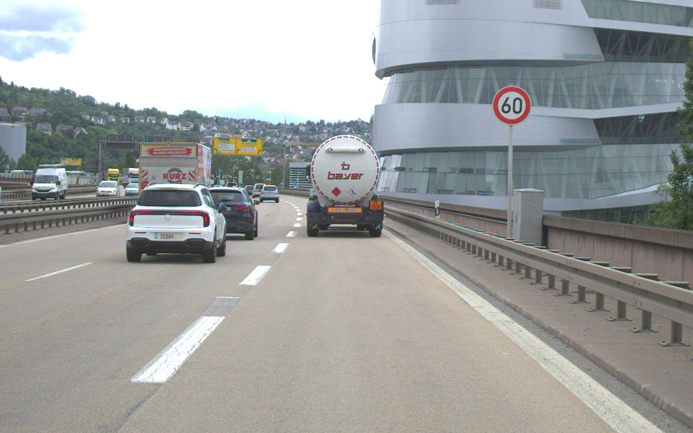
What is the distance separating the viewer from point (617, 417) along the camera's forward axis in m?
9.82

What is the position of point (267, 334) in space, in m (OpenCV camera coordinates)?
(-0.86, 1.28, 15.23)

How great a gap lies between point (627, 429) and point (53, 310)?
33.5 ft

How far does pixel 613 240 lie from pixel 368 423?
537 inches

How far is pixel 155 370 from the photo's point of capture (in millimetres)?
11991

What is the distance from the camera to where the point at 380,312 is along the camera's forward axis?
18334mm

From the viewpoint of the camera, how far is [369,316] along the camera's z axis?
17.7m

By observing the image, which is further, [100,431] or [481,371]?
[481,371]

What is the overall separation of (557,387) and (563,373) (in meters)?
1.02

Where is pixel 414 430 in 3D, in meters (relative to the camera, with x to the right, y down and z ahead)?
(0.44, 1.39, 9.08)

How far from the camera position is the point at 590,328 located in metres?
15.4

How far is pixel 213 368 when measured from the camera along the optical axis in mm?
12229

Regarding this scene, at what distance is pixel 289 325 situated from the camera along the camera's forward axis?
16401 mm

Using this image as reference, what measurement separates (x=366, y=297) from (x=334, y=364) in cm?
811

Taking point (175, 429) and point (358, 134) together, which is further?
point (358, 134)

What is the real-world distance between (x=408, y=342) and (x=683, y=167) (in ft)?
114

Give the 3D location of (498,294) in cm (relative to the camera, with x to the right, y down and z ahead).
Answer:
(237, 121, 2174)

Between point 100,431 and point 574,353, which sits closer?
point 100,431

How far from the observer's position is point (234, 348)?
13779mm

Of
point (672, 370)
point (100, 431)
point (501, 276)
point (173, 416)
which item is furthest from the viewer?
point (501, 276)

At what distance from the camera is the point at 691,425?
9.34 m

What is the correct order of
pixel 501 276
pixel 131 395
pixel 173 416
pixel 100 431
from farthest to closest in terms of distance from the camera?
1. pixel 501 276
2. pixel 131 395
3. pixel 173 416
4. pixel 100 431

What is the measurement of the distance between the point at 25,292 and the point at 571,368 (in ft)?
35.6
